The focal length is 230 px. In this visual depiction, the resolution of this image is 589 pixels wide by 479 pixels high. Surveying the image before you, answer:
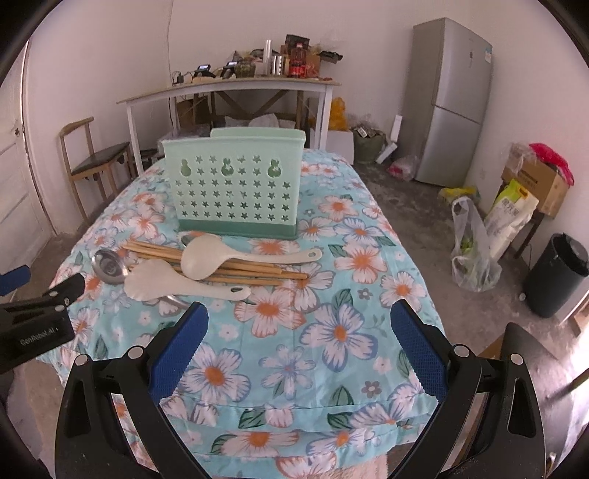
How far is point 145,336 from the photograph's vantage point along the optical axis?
17.7 cm

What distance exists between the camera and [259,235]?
1.028 ft

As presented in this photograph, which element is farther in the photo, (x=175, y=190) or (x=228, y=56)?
(x=228, y=56)

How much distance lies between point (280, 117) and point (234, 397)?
5.984 feet

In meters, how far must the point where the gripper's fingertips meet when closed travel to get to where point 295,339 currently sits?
0.092

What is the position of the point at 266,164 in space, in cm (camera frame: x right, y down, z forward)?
(-4.0, -9.2, 25.6)

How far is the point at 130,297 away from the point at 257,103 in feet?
6.750

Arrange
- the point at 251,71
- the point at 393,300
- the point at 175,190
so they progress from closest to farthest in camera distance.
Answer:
the point at 393,300
the point at 175,190
the point at 251,71

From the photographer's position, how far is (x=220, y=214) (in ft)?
0.995

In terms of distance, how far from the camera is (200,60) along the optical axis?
154.1cm

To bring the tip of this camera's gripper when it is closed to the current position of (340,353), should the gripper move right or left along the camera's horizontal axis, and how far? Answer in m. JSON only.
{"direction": "right", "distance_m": 0.036}

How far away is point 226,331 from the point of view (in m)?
0.199

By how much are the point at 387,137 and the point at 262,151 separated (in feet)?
7.265

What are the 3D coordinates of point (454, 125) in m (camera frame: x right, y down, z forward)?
(1.334, -1.015, 1.423)

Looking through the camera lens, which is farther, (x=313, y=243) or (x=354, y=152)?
(x=354, y=152)

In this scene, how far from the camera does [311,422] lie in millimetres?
147

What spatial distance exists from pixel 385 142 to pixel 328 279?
7.059ft

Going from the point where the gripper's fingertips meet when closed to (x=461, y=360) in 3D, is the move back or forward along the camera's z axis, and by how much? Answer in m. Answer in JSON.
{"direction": "back", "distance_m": 0.074}

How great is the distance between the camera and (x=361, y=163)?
2.003 metres

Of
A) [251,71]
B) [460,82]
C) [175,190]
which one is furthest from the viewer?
[460,82]

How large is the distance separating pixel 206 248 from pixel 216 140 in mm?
129

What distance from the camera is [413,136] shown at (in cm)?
173.4

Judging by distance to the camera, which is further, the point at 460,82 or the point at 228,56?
the point at 228,56

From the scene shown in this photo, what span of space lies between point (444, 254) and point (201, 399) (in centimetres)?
131.2

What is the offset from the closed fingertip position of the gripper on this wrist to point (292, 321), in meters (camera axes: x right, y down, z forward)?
(-0.009, 0.042, 0.088)

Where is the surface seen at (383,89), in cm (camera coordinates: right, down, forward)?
(81.4, -151.2, 175.3)

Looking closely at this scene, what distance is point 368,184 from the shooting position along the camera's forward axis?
1686 millimetres
